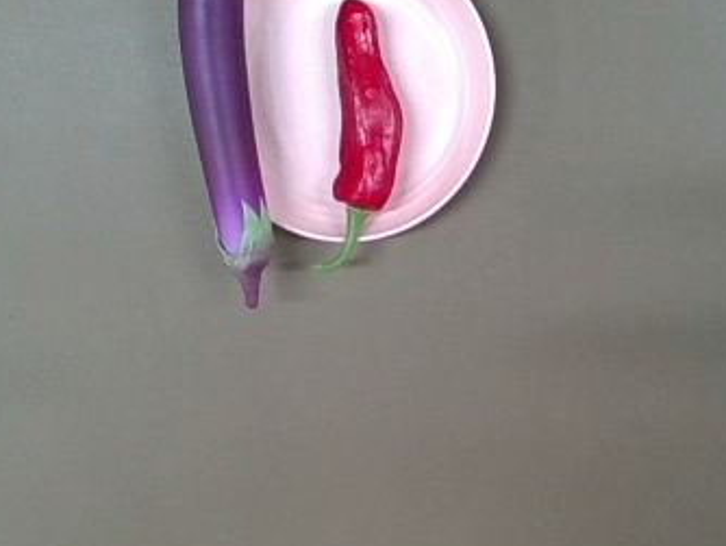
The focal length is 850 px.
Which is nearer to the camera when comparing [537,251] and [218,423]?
[537,251]

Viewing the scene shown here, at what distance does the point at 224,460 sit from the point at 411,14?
351mm

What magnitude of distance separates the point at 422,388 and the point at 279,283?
129mm

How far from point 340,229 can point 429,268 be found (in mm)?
69

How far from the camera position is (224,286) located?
2.024 ft

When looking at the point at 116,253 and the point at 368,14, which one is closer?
the point at 368,14

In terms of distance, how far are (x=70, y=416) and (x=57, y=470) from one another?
4.8 cm

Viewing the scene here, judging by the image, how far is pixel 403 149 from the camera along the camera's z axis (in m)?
0.58

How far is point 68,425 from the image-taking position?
2.136 ft

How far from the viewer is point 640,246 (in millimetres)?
576

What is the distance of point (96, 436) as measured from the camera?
0.65 metres

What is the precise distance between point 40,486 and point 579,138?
0.49 m

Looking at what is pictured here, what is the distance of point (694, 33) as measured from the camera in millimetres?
546

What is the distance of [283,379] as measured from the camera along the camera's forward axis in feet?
2.05

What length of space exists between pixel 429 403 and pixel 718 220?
0.24 meters

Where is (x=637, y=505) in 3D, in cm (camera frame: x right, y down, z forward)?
(20.4, 17.3, 60.9)

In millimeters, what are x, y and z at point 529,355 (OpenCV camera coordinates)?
(120, 60, 599)

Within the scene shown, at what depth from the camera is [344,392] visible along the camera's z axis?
621 millimetres

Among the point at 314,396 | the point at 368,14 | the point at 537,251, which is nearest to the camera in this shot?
the point at 368,14

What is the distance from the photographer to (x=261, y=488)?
2.106 feet

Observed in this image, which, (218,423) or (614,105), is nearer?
(614,105)

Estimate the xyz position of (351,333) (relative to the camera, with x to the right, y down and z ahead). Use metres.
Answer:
(-0.008, 0.045, 0.612)

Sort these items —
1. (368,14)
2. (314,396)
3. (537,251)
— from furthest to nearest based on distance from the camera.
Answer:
(314,396)
(537,251)
(368,14)
